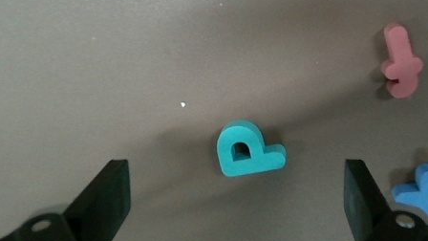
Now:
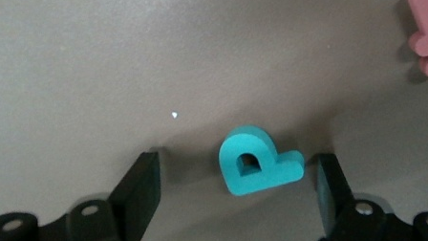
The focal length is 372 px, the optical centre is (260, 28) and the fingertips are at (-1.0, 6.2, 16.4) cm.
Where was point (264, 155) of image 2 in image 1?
[255, 145]
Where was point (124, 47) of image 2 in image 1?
[147, 43]
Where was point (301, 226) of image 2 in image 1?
[276, 207]
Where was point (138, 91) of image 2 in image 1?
[154, 82]
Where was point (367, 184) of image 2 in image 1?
[334, 177]
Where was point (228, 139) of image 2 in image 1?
[226, 129]
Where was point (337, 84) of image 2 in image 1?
[320, 94]
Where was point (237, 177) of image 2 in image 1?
[230, 161]
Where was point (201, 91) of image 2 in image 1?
[208, 87]
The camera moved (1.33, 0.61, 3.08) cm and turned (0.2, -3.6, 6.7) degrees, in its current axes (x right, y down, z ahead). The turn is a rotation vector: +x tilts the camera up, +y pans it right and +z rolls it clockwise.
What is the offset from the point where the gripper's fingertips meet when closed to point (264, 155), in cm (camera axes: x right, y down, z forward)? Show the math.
Match in image 1: (255, 145)
Lens distortion: small
With the camera's turn undone = (255, 145) rotated by (-0.2, 3.6, -6.7) degrees = (292, 145)
Parallax in x = 292 - 264 = 28 px
Pixels from centre = 292 - 260 = 32 px
Depth = (focal length * move right - pixels from centre * move ahead) / parallax = (372 * 1.33 - 32 * 3.08) / 28 = (494.76 - 98.56) / 28 = 396.2 / 28 = 14.2 cm
Right of the camera = (x - centre x) * depth / focal length = (264 - 260) * 14.2 / 372 = 0.2 cm
Down from the camera = (y - centre y) * depth / focal length = (155 - 28) * 14.2 / 372 = 4.8 cm
From the fingertips = (right, down, depth) - fingertips = (0.2, 4.8, 14.2) - (-1.0, 6.2, 16.4) = (1.2, -1.4, -2.2) cm
Would the fingertips close on that exact spot? maybe
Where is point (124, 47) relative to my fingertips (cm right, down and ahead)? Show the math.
Match in image 1: (147, 43)
Lens distortion: small
With the camera's turn undone = (147, 43) rotated by (-0.2, 3.6, -6.7) degrees = (175, 56)
Parallax in x = 175 - 124 = 51 px
Pixels from centre = 175 - 260 = -85 px
Depth = (focal length * move right - pixels from centre * move ahead) / parallax = (372 * 1.33 - (-85) * 3.08) / 51 = (494.76 - (-261.8)) / 51 = 756.56 / 51 = 14.8 cm
Right of the camera = (x - centre x) * depth / focal length = (124 - 260) * 14.8 / 372 = -5.4 cm
Down from the camera = (y - centre y) * depth / focal length = (47 - 28) * 14.8 / 372 = 0.8 cm
From the fingertips = (right, down, depth) - fingertips = (-5.4, 0.8, 14.8) - (-1.0, 6.2, 16.4) = (-4.4, -5.4, -1.6) cm
Would the fingertips close on that exact spot? no
